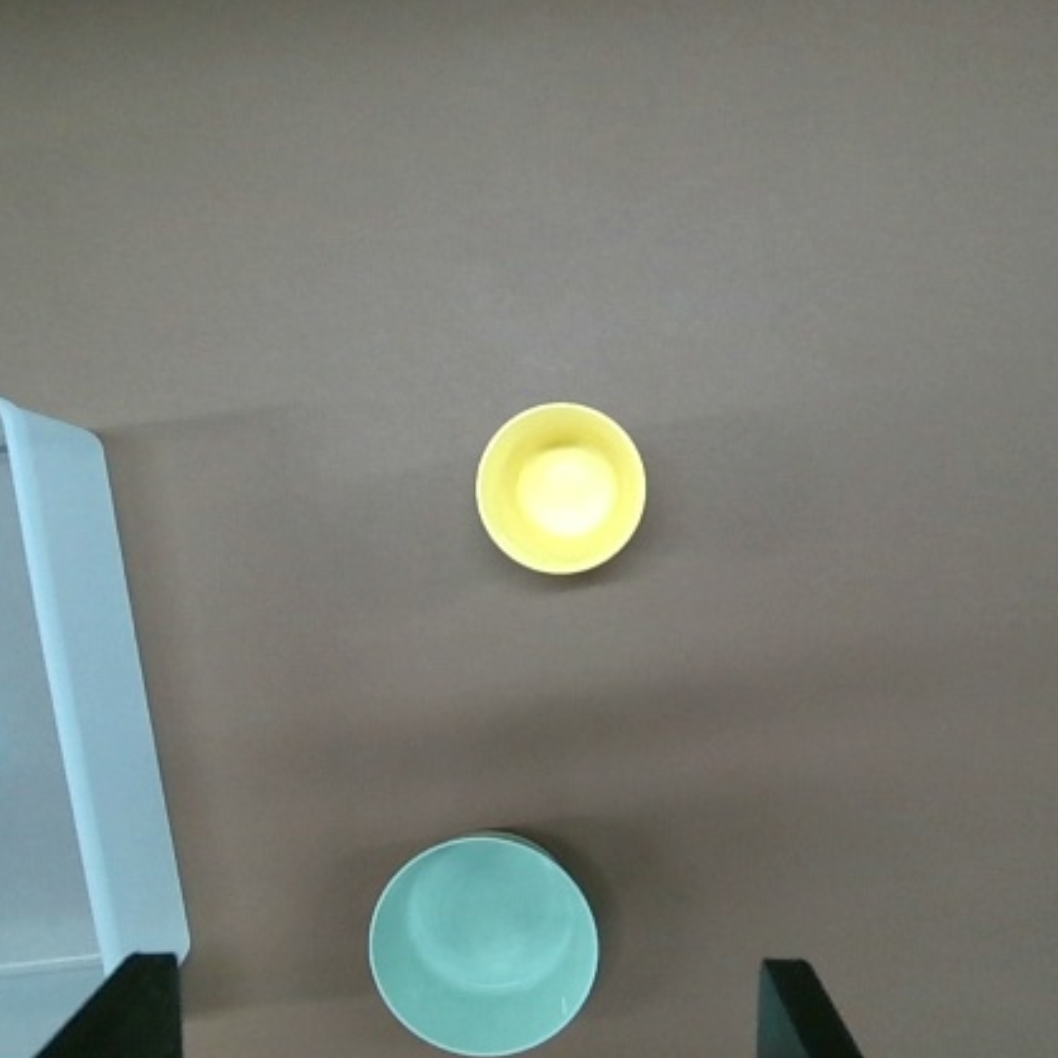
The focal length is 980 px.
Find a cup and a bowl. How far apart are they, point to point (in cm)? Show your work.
Cup: at (563, 489), depth ≈ 50.1 cm
Bowl: at (482, 947), depth ≈ 55.3 cm
Offset across the image ≈ 25.6 cm
Depth offset = 55.3 − 50.1 = 5.2 cm
Total distance = √(offset across the image² + depth offset²) = √(25.6² + 5.2²) = 26.1 cm
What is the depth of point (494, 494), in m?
0.477
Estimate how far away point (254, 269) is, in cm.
51.7
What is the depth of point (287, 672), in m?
0.540
